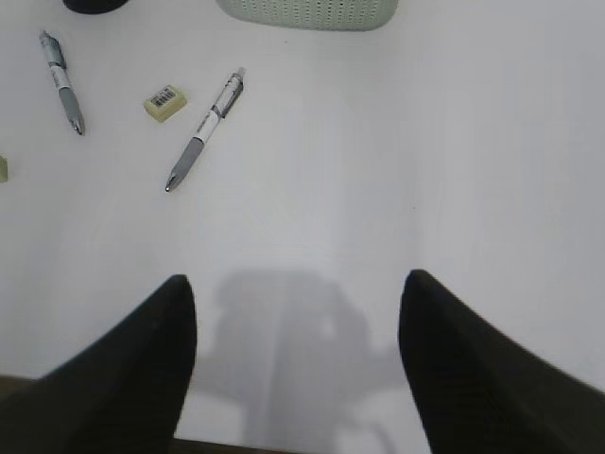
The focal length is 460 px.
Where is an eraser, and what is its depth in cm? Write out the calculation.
Pixel: (163, 103)
Endpoints: (150, 114), (182, 91)
Size in the image = sqrt((182 - 150)^2 + (114 - 91)^2) = 39 px
Physical size: about 3.6 cm
Depth = focal length * physical size / size in the image = 460 * 3.6 / 39 = 42.5 cm
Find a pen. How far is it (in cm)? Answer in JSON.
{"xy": [206, 128], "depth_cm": 40.5}
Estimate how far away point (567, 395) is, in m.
0.07
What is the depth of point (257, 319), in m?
0.33
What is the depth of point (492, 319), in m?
0.33
